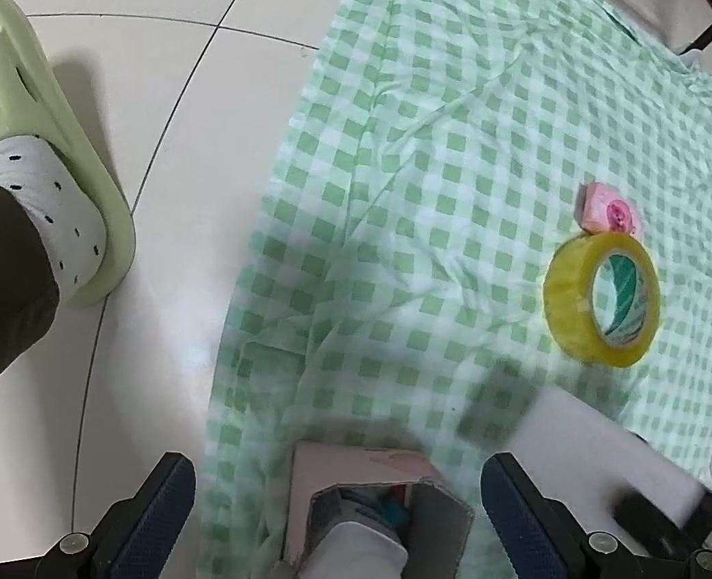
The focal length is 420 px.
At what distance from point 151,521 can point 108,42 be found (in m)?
0.346

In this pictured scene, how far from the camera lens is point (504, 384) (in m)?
0.292

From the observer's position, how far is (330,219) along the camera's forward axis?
0.276 metres

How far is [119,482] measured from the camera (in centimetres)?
23.9

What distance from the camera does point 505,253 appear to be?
29.9 cm

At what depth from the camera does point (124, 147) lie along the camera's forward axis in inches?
9.94

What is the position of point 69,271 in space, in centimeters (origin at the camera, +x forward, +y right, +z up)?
(17.5, -14.2, 1.4)

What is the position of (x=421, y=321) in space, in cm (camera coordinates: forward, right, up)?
(28.1, 4.4, -2.1)

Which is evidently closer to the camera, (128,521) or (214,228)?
(128,521)

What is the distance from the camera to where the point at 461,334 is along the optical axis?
286 millimetres

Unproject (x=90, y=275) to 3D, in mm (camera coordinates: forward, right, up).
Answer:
(215, -158, 13)

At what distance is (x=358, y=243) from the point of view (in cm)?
27.5

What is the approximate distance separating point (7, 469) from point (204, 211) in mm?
257

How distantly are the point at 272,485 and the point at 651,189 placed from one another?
0.437 meters

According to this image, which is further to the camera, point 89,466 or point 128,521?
point 89,466

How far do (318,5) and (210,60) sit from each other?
0.099 meters

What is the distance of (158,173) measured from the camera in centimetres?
25.7

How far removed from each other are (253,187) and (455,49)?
0.658ft

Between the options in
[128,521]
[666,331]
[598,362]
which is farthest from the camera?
[666,331]

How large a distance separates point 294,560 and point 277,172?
234 millimetres

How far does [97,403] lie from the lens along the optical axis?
0.241m

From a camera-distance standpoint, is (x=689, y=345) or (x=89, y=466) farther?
(x=689, y=345)

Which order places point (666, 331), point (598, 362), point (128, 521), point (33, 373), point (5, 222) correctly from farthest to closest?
point (666, 331), point (598, 362), point (33, 373), point (5, 222), point (128, 521)
